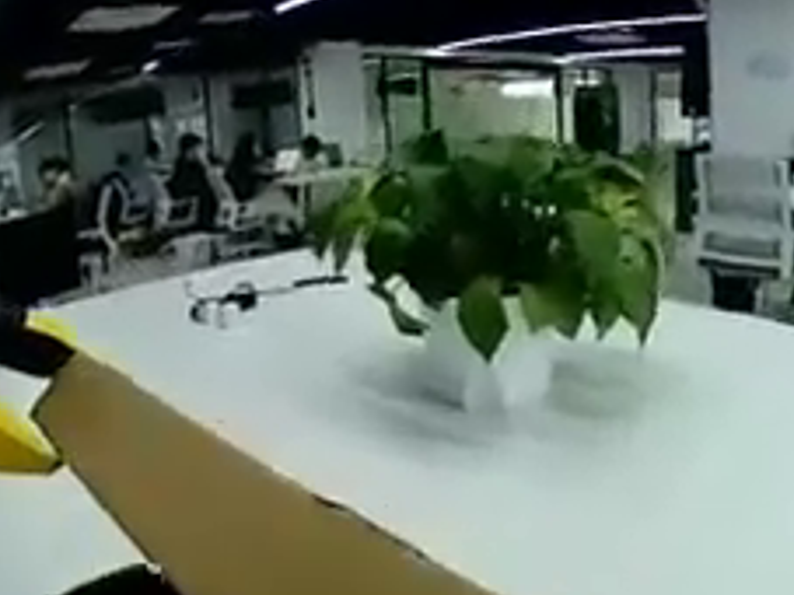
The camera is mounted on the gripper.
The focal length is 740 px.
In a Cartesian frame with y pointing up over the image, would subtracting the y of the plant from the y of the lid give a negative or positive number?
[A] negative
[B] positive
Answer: [A]
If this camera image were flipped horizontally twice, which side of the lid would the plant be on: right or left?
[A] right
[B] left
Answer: [A]
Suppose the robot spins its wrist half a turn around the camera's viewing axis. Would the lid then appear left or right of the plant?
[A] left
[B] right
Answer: [B]
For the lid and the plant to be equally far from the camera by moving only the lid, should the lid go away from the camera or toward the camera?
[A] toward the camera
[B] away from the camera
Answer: [B]
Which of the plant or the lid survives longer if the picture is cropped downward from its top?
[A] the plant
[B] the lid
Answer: [B]
